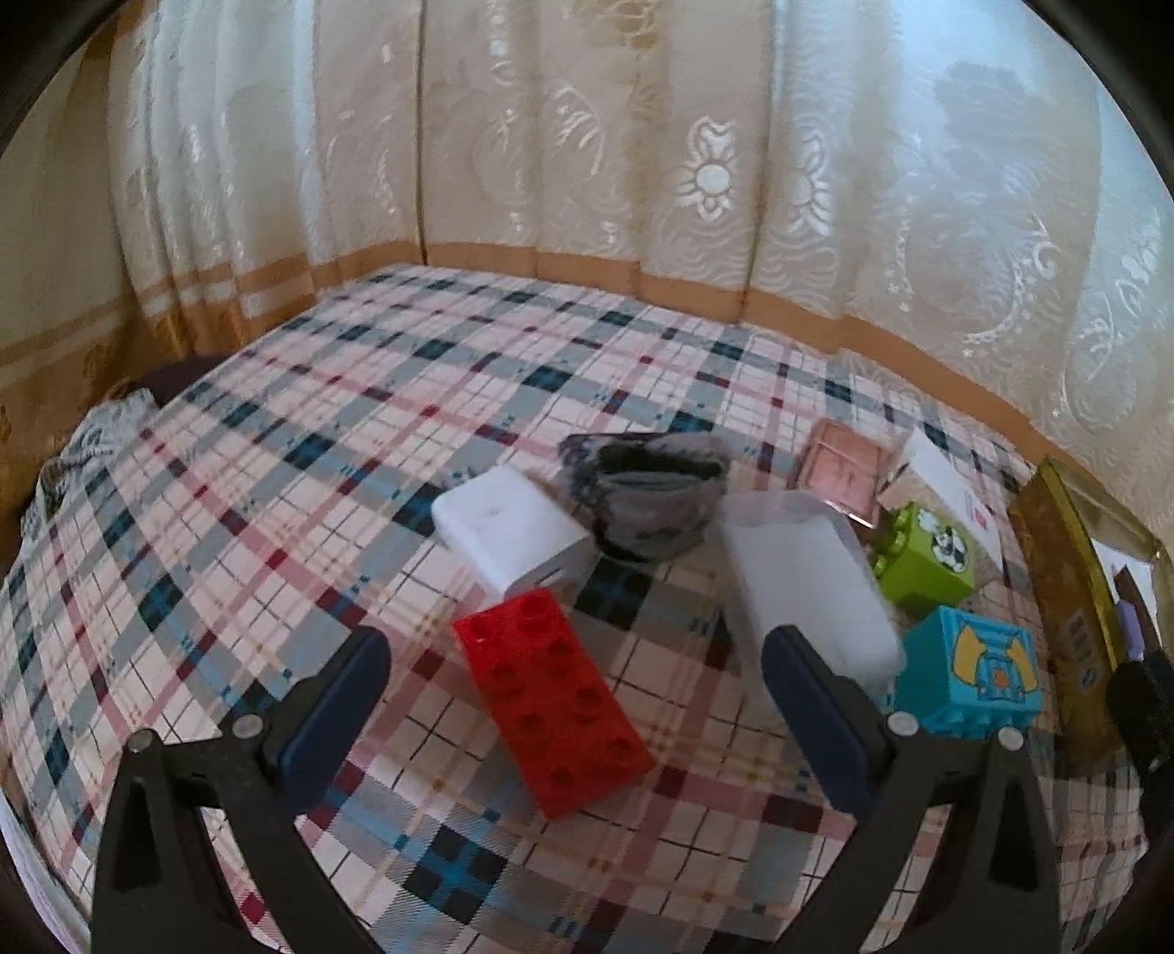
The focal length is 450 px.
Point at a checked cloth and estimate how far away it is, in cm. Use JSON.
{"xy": [367, 412], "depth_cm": 22.0}
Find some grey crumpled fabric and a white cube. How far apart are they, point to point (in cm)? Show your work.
Grey crumpled fabric: pixel (646, 492), depth ≈ 14.9 cm
White cube: pixel (514, 533), depth ≈ 14.4 cm
Gap in the image plane ≈ 4.5 cm
Depth gap = 14.9 − 14.4 = 0.5 cm
Distance = √(gap in the image plane² + depth gap²) = √(4.5² + 0.5²) = 4.5 cm
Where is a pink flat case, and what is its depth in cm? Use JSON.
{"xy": [844, 470], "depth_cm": 18.4}
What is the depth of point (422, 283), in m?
0.36
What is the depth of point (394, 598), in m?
0.15
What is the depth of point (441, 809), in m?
0.10
